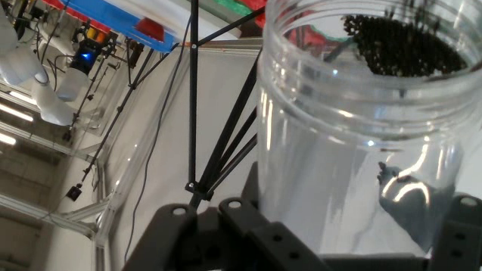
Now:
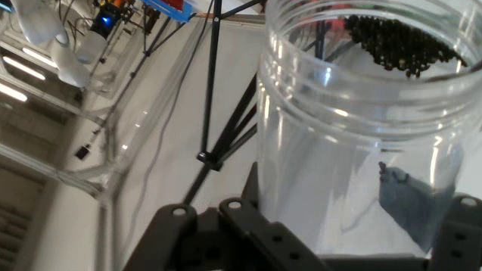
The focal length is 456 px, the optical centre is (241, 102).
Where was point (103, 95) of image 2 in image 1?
[92, 132]
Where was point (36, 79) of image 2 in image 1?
[24, 121]
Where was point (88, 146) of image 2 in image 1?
[80, 185]
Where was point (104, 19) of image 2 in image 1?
[84, 55]
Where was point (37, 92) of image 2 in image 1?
[25, 134]
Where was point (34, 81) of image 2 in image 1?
[22, 123]
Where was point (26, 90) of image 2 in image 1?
[14, 133]
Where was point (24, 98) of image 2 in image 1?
[13, 142]
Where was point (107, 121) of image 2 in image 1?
[98, 158]
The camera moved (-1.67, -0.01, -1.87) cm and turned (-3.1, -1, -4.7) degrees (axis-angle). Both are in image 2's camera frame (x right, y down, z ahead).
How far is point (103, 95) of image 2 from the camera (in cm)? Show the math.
Match in image 1: (92, 132)
Lens distortion: small
Without the rotation = (92, 132) rotated by (3.1, 1, 4.7) degrees = (100, 95)
Shift in x = 100 - 103 = -3 px, too small to triangulate
Depth ≈ 478.6 cm
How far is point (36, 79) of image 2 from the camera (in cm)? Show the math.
Match in image 1: (24, 121)
Lens distortion: small
Without the rotation = (24, 121) rotated by (3.1, 1, 4.7) degrees = (34, 79)
Shift in x = 34 - 36 = -2 px, too small to triangulate
Depth ≈ 508.9 cm
